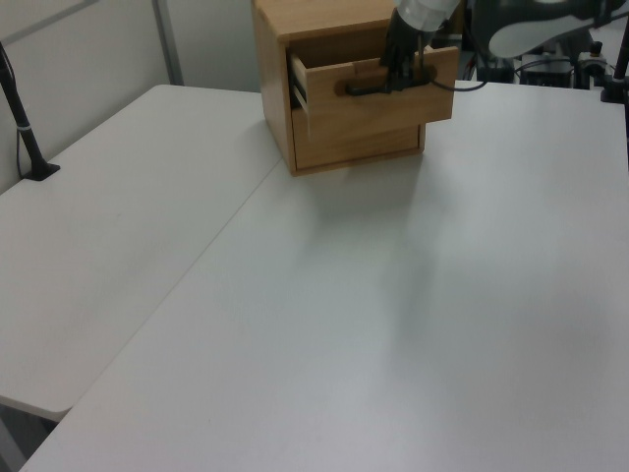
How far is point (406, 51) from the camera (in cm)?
96.9
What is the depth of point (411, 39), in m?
0.943
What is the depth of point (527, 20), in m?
0.779
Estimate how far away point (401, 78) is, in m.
0.985
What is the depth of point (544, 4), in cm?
77.5
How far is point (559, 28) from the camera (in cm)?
79.2
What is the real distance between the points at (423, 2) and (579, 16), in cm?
21.3
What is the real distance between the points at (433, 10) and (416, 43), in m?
0.082
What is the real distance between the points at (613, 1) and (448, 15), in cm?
22.5
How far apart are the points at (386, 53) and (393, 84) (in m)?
0.098
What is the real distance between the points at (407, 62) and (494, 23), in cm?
21.2
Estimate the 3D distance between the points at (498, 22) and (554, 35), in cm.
8.4
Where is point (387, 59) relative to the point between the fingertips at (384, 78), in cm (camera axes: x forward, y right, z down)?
-0.5, 0.5, -3.3
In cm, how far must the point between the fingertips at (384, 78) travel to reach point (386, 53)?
4.4
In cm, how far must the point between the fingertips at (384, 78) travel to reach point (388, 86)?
7.5
